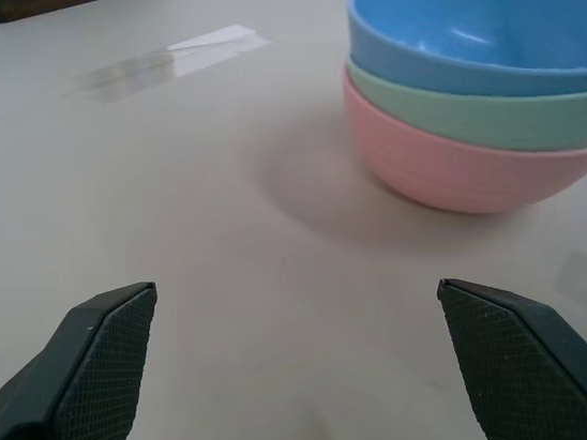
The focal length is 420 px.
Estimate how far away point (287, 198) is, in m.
0.24
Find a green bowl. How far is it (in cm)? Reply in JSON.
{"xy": [558, 122], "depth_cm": 15.6}
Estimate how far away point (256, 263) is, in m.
0.20
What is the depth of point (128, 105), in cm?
32.6
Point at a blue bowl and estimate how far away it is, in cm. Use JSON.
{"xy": [463, 47], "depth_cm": 25.5}
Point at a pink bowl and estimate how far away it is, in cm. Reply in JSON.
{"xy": [445, 173], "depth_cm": 18.7}
